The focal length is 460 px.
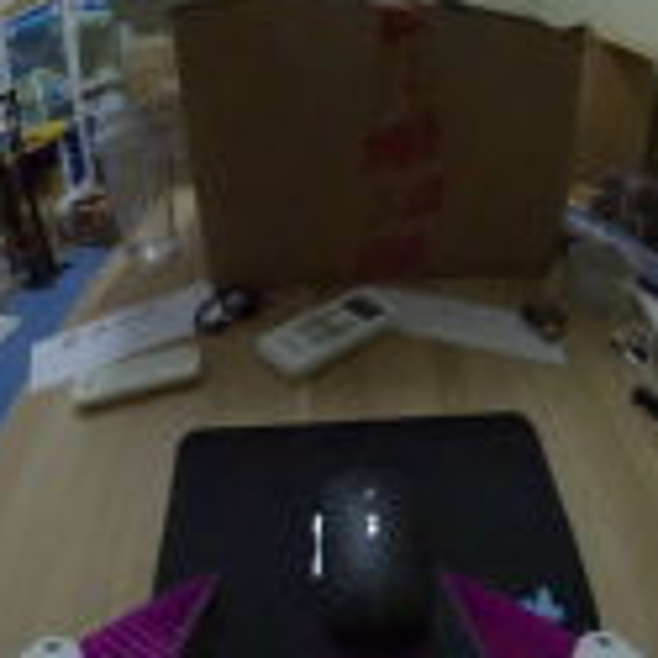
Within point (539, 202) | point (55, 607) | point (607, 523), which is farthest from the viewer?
point (539, 202)

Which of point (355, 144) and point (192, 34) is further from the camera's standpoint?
point (355, 144)

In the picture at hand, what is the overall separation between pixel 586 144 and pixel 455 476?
1956 mm

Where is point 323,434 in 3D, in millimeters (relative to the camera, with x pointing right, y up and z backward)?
(-3, -72, -313)

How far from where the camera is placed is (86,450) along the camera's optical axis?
31.3cm

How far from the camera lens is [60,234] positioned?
256.9 centimetres

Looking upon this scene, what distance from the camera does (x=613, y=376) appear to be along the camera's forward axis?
37.9 cm

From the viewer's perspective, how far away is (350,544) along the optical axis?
8.09 inches

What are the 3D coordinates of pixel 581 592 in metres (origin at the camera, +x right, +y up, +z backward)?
(0.152, -0.147, -0.207)

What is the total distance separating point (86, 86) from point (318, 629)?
3.456 m

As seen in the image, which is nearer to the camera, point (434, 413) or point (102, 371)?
point (434, 413)

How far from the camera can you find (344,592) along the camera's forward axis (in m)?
0.189

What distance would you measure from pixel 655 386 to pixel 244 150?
0.444 meters

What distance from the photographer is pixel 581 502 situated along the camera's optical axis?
10.51 inches

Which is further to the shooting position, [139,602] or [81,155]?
[81,155]

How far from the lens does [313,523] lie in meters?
0.255

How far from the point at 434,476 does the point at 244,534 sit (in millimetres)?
126

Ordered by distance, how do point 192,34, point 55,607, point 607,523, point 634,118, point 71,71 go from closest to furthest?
point 55,607
point 607,523
point 192,34
point 634,118
point 71,71

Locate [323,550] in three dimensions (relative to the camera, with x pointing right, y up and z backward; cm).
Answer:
(-0.2, -11.1, -21.5)

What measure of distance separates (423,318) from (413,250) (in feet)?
0.274

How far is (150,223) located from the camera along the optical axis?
0.524 metres

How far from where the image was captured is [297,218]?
1.457ft

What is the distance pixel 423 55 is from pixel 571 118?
17.9 centimetres
